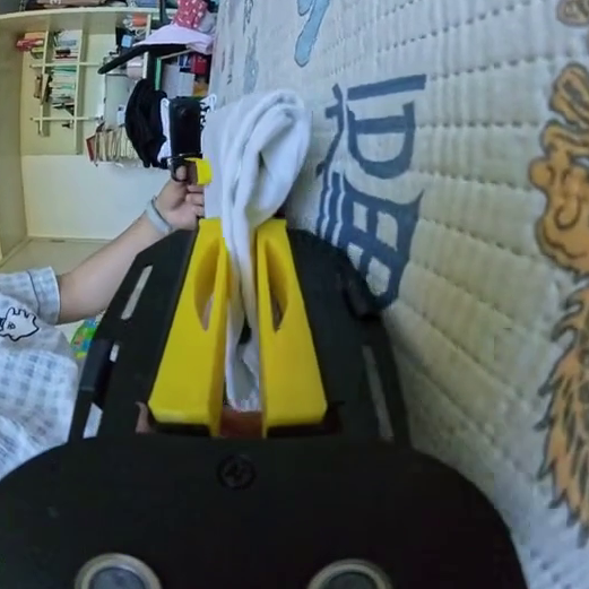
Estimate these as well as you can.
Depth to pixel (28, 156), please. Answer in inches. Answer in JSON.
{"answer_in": 75.4}
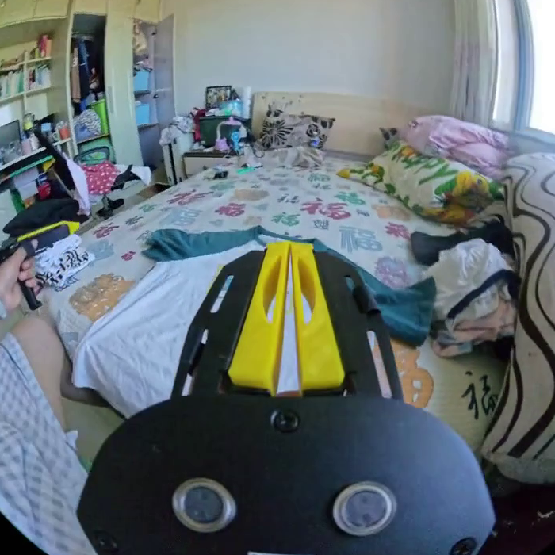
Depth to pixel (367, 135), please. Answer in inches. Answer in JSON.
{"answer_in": 59.0}
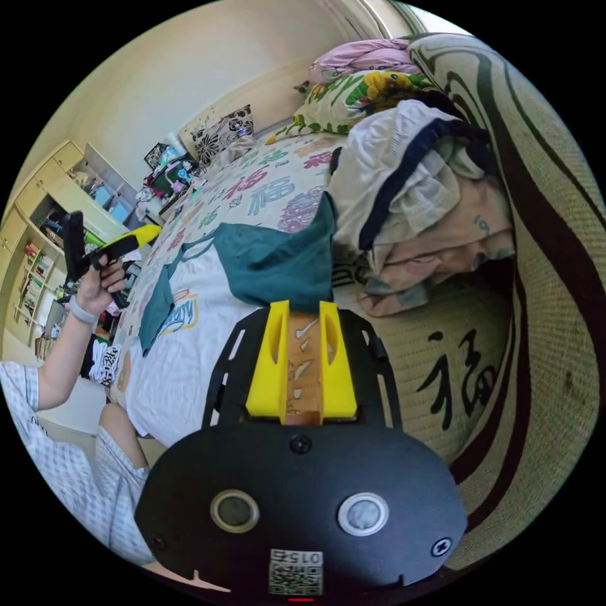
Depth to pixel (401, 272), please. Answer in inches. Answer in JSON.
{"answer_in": 5.4}
